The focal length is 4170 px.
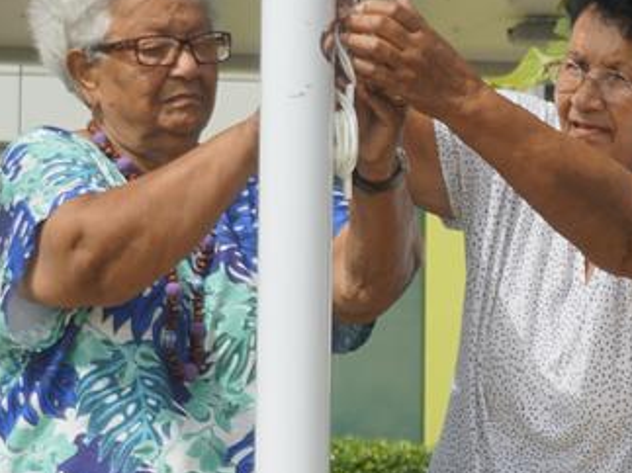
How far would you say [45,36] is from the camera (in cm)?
562

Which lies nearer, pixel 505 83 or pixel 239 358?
pixel 239 358

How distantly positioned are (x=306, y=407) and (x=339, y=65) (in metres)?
0.39

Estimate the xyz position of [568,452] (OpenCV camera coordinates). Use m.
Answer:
(0.32, 0.27, 5.29)

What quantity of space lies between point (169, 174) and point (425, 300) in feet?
68.7

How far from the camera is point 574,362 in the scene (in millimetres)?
5275

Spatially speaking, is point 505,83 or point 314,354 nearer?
point 314,354

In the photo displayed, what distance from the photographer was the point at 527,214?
544cm

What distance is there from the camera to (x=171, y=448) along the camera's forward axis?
546 centimetres

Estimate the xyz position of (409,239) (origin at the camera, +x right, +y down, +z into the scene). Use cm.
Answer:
(13, 0, 558)

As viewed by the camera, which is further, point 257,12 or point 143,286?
point 257,12

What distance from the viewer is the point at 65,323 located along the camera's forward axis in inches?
214

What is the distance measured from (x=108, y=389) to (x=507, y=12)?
7185 mm

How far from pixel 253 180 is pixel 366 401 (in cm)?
1977

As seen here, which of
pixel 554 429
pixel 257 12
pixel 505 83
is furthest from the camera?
pixel 257 12

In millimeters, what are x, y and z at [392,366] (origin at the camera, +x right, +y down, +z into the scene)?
(463, 789, 25312)

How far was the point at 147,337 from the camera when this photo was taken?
18.0 feet

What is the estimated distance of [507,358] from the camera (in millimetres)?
5326

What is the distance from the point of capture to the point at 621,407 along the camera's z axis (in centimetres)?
526

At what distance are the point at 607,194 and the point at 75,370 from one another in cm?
86

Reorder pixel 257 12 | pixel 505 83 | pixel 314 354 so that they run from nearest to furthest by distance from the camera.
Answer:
pixel 314 354
pixel 505 83
pixel 257 12

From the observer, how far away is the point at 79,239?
514cm

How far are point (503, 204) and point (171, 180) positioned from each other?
689 mm
